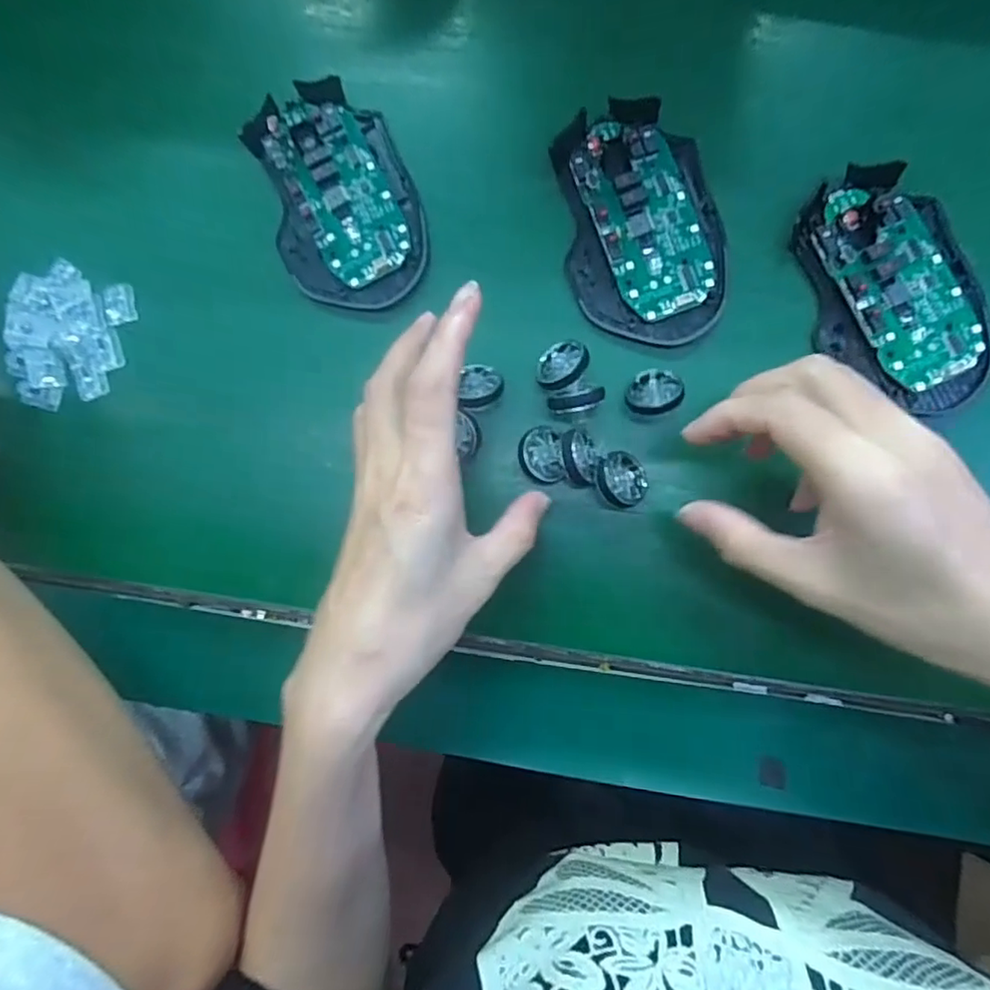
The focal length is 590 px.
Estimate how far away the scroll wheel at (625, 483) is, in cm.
27.6
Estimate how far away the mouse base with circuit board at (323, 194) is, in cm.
29.3
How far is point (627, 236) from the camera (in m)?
0.27
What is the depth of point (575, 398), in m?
0.28
